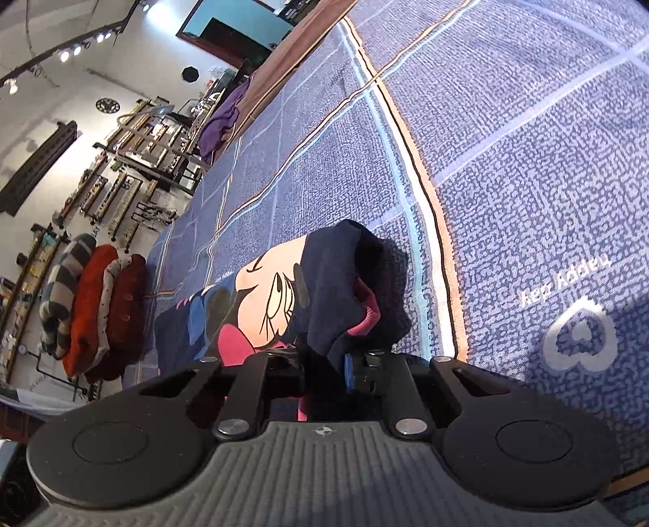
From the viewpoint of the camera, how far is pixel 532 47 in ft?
0.396

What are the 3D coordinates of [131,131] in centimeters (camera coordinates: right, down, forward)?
(-284.7, -195.9, 340.4)

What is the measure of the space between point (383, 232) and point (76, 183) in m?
3.821

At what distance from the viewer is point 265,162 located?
0.415 m

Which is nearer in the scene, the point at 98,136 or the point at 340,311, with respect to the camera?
the point at 340,311

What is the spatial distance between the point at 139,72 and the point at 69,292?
5.301m

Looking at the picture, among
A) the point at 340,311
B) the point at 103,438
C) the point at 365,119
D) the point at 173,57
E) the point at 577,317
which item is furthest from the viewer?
the point at 173,57

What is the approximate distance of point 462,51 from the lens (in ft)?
0.567

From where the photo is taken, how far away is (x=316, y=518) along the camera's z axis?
0.035 m

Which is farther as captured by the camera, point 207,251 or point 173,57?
point 173,57

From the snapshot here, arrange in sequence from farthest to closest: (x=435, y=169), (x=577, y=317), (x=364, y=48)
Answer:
(x=364, y=48) → (x=435, y=169) → (x=577, y=317)

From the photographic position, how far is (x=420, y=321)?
0.138 m

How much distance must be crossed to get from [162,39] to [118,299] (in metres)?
5.172

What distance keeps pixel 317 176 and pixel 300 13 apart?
185.98 inches

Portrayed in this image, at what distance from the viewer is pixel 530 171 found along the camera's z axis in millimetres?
114

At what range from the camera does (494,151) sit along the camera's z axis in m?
0.133

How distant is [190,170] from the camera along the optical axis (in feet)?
11.390

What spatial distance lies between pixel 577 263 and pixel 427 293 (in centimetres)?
7.3

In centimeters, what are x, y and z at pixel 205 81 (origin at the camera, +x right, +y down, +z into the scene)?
(-201.1, -305.9, 403.2)

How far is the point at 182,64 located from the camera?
3741 millimetres

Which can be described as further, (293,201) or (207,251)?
(207,251)

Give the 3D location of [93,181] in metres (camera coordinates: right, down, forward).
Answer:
(-2.735, -0.995, 2.661)

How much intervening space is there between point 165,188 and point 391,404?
4.068 meters
